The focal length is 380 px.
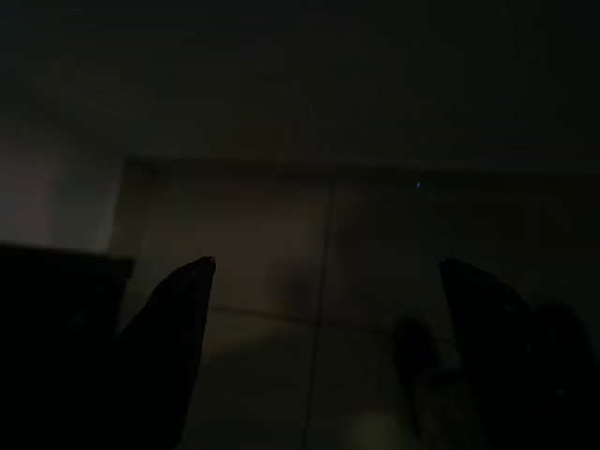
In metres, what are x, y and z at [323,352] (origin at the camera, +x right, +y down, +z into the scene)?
(0.042, 0.216, 0.641)

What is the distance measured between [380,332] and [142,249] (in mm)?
500

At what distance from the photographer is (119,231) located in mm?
744

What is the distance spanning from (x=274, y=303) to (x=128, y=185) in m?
0.377

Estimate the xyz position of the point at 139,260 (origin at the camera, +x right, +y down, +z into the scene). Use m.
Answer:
(-0.330, 0.069, 0.771)

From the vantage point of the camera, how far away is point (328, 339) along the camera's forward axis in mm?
642

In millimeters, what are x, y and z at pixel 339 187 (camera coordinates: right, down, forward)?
(74, -72, 690)

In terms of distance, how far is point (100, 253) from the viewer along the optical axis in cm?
70.1

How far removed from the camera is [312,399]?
636 millimetres

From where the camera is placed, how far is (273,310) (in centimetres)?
67.6

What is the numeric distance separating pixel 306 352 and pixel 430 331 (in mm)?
212

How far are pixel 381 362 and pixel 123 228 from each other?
551mm

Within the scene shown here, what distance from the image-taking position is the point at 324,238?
67.9cm

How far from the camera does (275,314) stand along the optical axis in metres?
0.674

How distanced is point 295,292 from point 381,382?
205 millimetres

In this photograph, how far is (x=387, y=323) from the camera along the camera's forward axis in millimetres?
631

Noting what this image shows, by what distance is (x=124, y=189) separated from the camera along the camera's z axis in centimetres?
74.5
